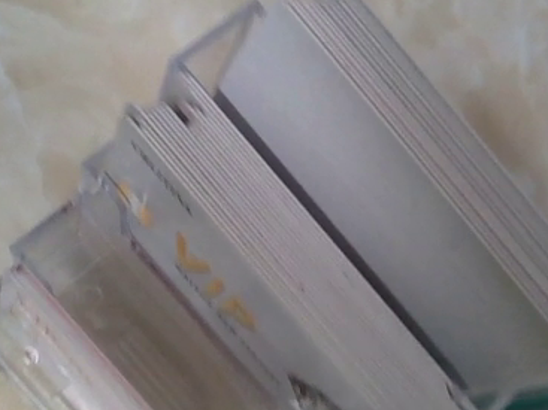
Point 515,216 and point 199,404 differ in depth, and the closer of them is point 515,216.
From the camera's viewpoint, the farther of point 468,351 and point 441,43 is point 441,43.
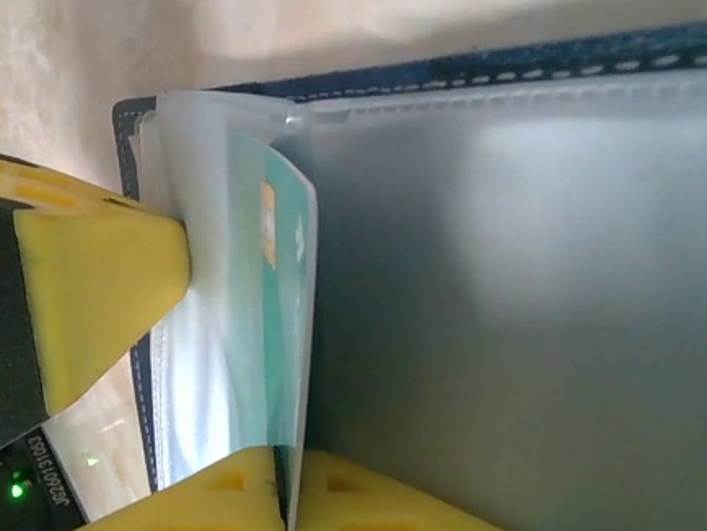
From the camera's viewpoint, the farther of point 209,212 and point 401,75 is point 209,212.
